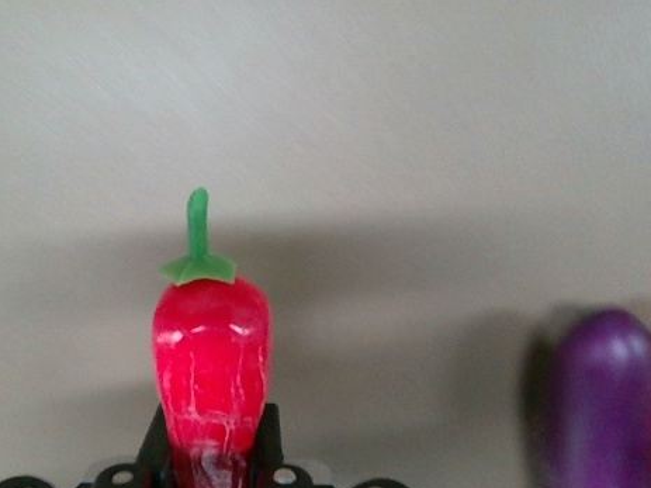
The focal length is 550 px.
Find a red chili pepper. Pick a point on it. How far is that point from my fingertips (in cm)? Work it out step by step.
Where the fingertips would meet: pixel (216, 435), depth ≈ 16.4 cm
Red chili pepper: pixel (213, 315), depth ≈ 12.4 cm
Ahead = object depth - fingertip depth = 12.4 - 16.4 = -4.0 cm
Right of the fingertips ≈ 0.2 cm
Down from the fingertips ≈ -4.3 cm
Distance = √(ahead² + right² + down²) = √((-4.0)² + 0.2² + (-4.3)²) = 5.9 cm
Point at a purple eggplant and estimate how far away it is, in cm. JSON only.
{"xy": [598, 447], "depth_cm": 19.7}
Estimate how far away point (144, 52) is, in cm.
20.5
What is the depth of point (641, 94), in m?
0.213
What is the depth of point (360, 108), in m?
0.210
